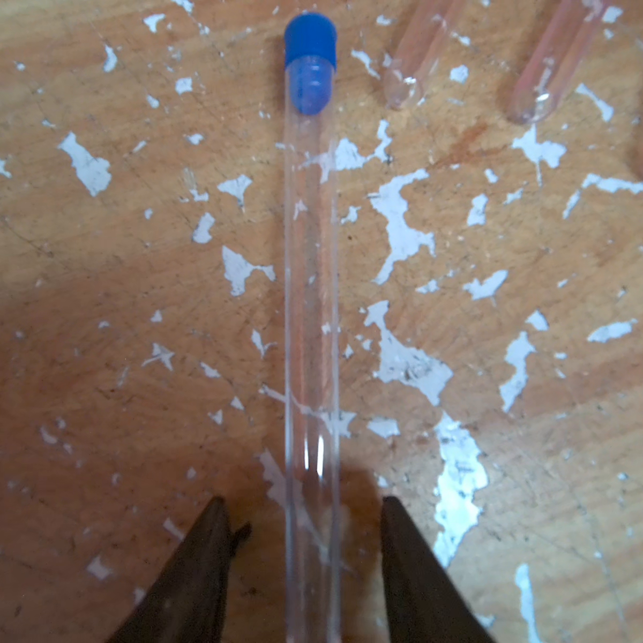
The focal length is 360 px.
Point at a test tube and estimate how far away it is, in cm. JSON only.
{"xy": [309, 278], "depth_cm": 10.2}
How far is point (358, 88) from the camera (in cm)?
11.3
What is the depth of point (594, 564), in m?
0.101
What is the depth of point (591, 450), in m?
0.105
